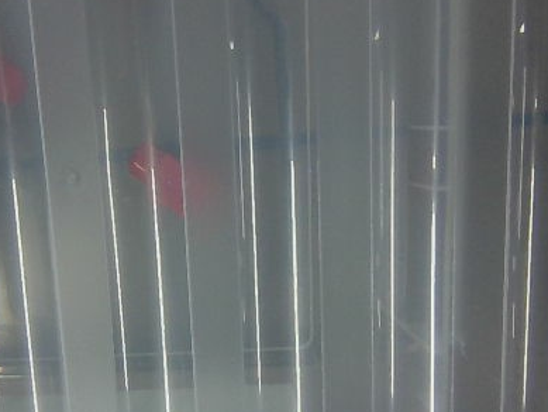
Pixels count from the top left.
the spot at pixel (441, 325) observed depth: 31 cm.
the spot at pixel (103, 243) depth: 29 cm.
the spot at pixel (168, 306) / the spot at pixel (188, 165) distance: 7 cm.
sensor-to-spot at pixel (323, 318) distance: 31 cm.
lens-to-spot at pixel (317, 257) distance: 30 cm.
